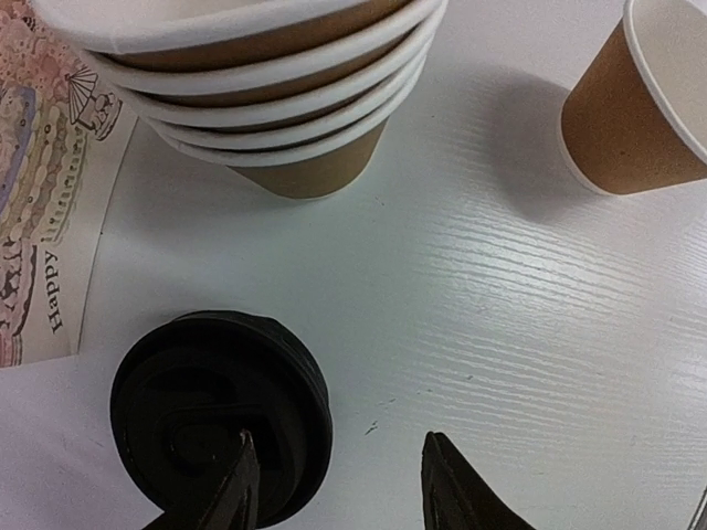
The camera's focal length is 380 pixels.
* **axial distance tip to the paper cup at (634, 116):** 58mm
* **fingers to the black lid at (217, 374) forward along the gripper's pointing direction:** 25mm
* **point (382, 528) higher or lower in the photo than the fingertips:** Lower
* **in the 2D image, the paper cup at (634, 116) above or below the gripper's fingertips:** Above
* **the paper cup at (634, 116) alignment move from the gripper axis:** Right 111mm, up 91mm
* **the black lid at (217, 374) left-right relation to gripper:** Left
